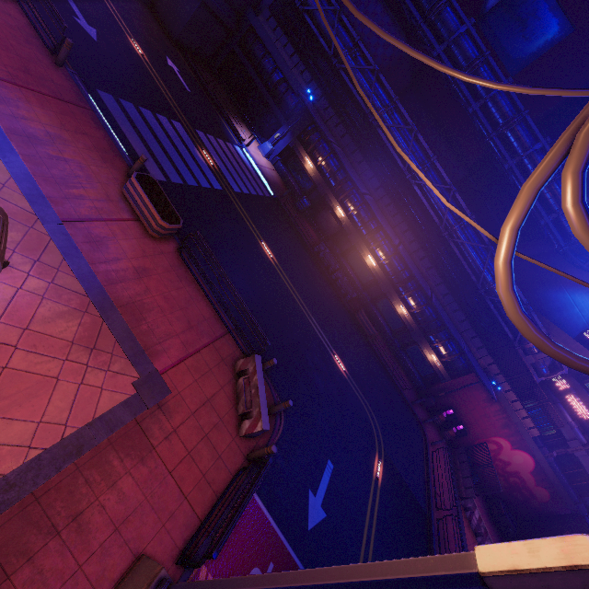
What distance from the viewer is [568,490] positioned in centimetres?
2409

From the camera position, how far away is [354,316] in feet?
77.2

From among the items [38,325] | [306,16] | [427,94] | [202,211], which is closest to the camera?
[38,325]

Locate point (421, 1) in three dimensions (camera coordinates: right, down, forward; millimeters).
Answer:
(9540, -22099, 22203)

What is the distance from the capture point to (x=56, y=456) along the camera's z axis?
18.4 feet

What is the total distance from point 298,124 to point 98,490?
26.7 m

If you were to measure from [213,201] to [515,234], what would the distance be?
1444cm

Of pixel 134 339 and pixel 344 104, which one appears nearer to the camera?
pixel 134 339

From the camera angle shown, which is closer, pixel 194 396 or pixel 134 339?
pixel 134 339

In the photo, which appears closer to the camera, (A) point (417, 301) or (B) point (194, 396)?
(B) point (194, 396)

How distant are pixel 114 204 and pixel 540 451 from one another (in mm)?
33671

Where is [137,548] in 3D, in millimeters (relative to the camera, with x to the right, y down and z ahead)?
(-3126, 5051, 5867)

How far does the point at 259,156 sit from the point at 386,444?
76.6 ft

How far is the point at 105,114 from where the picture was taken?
1212cm

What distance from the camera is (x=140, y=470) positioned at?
6.57m

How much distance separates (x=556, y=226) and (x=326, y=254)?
1839 cm

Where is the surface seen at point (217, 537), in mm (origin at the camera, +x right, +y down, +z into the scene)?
(-1914, 6041, 7336)

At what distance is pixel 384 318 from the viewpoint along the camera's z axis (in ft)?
88.1

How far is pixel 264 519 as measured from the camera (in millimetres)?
8578

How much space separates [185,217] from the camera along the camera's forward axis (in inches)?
507

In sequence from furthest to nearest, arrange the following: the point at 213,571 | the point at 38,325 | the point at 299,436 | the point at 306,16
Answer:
1. the point at 306,16
2. the point at 299,436
3. the point at 213,571
4. the point at 38,325

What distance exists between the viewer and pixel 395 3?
2395 cm

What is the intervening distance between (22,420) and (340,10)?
28.3m
